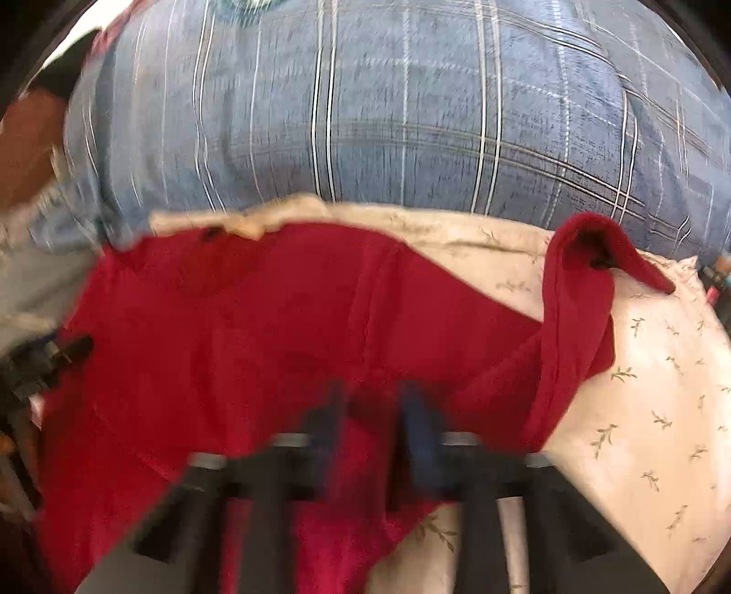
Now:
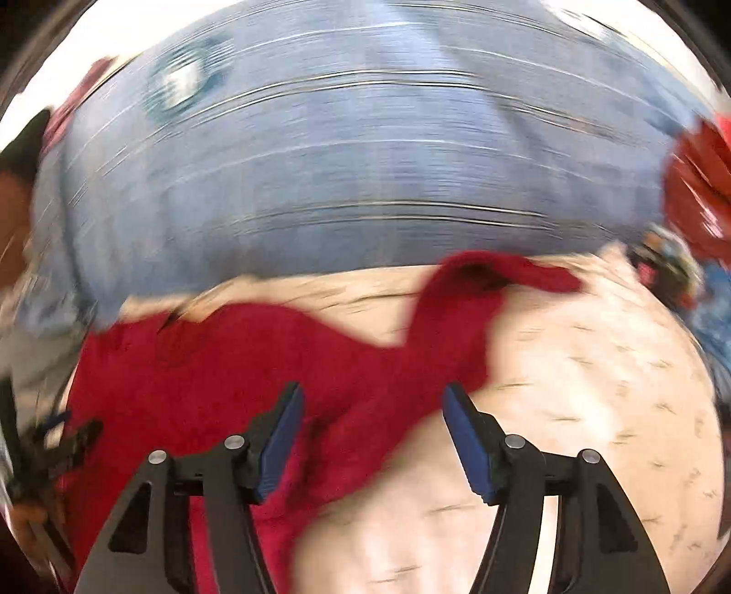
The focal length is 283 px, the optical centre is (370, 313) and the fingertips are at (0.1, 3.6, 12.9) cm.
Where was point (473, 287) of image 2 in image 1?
[588, 258]
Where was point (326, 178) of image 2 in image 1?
[430, 102]
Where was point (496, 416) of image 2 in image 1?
[609, 408]
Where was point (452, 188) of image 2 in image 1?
[567, 147]
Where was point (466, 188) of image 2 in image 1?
[581, 152]
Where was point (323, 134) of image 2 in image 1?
[435, 55]
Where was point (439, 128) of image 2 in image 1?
[561, 84]
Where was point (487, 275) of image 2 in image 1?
[599, 249]
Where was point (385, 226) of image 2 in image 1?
[491, 169]
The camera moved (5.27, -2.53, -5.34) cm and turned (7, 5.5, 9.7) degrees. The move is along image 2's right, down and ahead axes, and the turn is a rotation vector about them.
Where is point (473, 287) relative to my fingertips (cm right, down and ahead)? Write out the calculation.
In image 1: (588, 258)
Lens distortion: too large to triangulate
Depth ≈ 23.6 cm
Right of the camera ≈ 9.0 cm
Down from the camera ≈ -2.3 cm
From the fingertips = (right, down, depth) − fingertips = (9.0, -2.3, 23.6) − (0.1, 3.6, 12.9) = (8.9, -5.9, 10.7) cm
Is that point where the fingertips would close? no
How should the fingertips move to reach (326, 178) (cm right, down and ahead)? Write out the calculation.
In image 1: (430, 102)
Lens distortion: too large to triangulate
Depth ≈ 27.3 cm
Right of the camera ≈ -4.7 cm
Down from the camera ≈ -14.2 cm
From the fingertips = (right, down, depth) − fingertips = (-4.7, -14.2, 27.3) − (0.1, 3.6, 12.9) = (-4.8, -17.8, 14.4) cm
Is that point where the fingertips would close? no
